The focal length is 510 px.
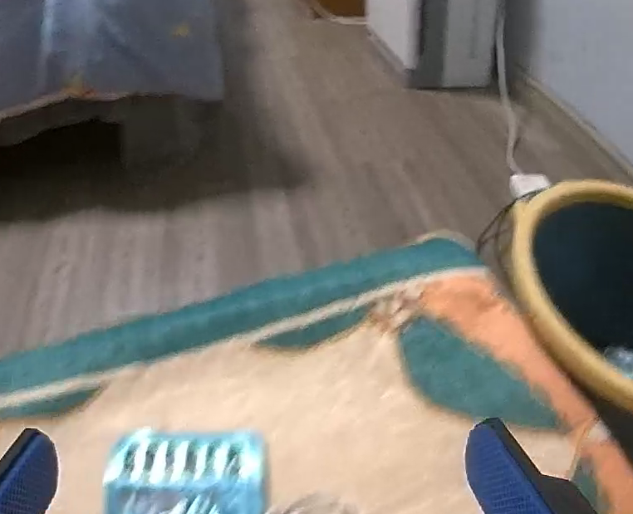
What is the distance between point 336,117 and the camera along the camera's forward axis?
1.088 meters

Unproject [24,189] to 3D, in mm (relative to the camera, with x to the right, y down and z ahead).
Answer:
(-600, -148, 931)

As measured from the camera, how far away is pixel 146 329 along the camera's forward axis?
1.155ft

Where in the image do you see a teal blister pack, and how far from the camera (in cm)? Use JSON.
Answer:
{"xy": [188, 482], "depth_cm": 27.4}

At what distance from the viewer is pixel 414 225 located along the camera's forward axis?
0.817m

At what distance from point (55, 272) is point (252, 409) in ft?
1.910

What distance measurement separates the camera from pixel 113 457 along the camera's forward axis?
0.284 metres

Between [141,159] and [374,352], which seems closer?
[374,352]

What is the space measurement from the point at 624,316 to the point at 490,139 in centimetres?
60.6

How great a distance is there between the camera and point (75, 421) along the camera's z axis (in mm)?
304

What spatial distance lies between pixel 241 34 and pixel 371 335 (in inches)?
57.62

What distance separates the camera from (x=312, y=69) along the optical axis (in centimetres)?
130.3

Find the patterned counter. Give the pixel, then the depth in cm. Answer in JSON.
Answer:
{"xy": [346, 387], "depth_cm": 32.8}

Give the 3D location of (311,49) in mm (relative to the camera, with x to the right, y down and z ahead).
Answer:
(-4, -610, 1418)

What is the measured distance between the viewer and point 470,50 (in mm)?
1146

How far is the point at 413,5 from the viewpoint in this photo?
1067 millimetres

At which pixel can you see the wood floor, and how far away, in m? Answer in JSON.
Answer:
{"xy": [96, 237], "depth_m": 0.813}

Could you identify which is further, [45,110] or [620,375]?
[45,110]

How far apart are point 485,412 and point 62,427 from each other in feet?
0.922

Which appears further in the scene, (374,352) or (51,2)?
(51,2)
